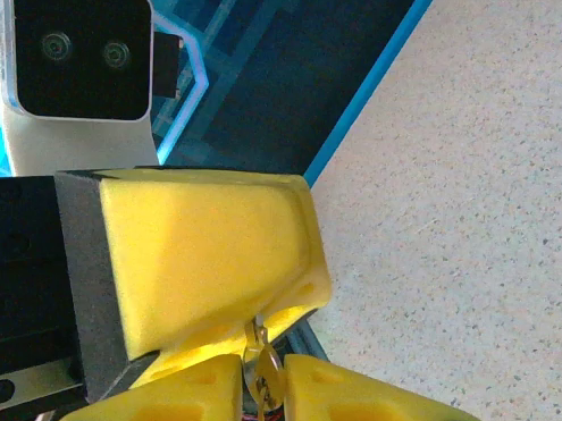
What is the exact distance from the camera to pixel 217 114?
2.263 ft

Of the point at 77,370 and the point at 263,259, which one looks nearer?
the point at 263,259

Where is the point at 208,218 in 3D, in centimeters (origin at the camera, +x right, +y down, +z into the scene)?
(-1.3, 0.1, 7.7)

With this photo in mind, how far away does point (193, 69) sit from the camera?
66.2 centimetres

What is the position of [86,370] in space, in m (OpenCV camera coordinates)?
(-0.046, 0.038, 0.101)

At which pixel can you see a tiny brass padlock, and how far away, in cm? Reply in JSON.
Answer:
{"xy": [268, 375], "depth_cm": 9.0}

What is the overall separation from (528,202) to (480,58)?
8.05 inches

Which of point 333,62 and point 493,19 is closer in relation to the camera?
point 493,19

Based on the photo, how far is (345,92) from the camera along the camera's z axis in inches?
28.71

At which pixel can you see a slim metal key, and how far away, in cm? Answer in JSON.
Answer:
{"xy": [254, 331], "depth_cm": 8.9}

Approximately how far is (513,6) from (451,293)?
315mm

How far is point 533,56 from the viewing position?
40.5 cm

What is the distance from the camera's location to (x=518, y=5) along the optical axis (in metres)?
0.46

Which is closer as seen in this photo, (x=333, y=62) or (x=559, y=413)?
(x=559, y=413)

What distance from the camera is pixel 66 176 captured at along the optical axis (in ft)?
0.32

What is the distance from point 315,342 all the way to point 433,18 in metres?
0.45

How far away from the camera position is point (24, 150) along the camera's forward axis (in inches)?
5.31

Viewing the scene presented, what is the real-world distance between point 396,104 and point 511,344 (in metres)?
0.36

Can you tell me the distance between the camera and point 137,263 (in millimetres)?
77
